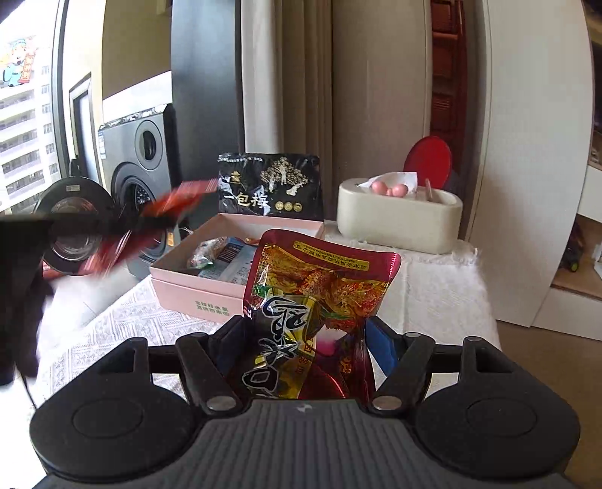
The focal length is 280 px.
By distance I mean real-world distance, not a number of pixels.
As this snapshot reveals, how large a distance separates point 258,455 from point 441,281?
433 millimetres

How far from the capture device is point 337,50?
2.277 ft

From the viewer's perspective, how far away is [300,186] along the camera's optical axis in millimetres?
538

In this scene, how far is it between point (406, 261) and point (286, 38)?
562 millimetres

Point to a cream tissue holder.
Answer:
(399, 220)

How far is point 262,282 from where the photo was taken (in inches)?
5.75

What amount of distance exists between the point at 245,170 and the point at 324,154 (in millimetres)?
323

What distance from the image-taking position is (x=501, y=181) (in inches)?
30.90

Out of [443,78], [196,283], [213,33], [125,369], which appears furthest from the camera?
[443,78]

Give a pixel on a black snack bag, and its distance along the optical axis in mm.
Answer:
(269, 190), 562 mm

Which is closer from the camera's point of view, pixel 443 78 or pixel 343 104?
pixel 343 104

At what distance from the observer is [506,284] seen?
0.93 meters

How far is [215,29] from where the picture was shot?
1.708 feet

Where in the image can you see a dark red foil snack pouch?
[320,301]

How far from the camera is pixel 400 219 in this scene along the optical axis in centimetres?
47.4

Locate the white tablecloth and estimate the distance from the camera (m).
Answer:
[433, 301], 0.368 m

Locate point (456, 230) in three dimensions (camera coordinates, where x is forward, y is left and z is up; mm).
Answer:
(464, -279, 44)

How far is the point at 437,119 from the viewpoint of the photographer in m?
1.04

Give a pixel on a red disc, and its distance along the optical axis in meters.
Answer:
[429, 160], 0.678 meters

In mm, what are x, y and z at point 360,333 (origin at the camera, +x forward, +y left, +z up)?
(125, -26, -37)

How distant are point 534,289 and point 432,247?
828 mm

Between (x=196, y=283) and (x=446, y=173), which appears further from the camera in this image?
(x=446, y=173)

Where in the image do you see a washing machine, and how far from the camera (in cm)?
(139, 166), 89.8 cm
